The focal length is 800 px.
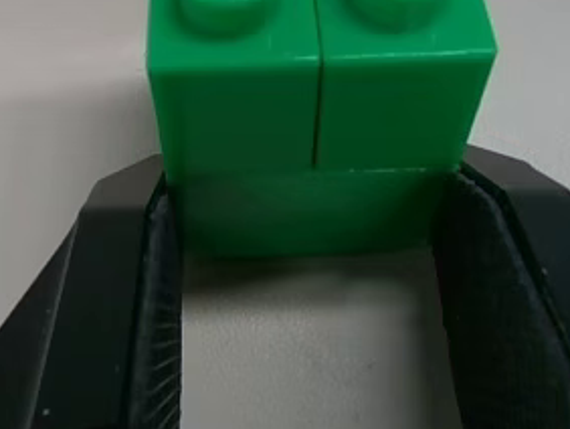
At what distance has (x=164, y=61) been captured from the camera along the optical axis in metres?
0.075

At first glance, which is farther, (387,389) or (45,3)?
(45,3)

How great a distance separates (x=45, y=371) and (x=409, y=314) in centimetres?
4.3

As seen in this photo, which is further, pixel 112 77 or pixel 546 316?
pixel 112 77

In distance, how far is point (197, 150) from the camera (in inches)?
3.37

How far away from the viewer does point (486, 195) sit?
8.9cm

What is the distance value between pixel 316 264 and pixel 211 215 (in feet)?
0.045

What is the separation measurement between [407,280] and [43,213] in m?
0.046

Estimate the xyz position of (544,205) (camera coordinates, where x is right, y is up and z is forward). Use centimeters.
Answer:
(2.7, 0.1, 8.5)

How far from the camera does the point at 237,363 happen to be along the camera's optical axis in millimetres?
92

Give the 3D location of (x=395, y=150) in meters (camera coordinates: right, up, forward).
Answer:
(0.012, 0.007, 0.087)

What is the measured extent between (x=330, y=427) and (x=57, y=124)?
5.3 cm

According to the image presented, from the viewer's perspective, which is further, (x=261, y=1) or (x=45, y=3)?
(x=45, y=3)

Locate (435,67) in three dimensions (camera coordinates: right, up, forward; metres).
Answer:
(0.014, 0.014, 0.076)

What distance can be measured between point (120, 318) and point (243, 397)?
0.023m

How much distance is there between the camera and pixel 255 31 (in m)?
0.077

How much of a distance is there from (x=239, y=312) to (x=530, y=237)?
0.110 ft

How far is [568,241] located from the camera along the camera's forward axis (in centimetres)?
8.0

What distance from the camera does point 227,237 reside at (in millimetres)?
94

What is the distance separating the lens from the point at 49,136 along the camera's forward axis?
10.6cm

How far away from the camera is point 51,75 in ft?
0.366
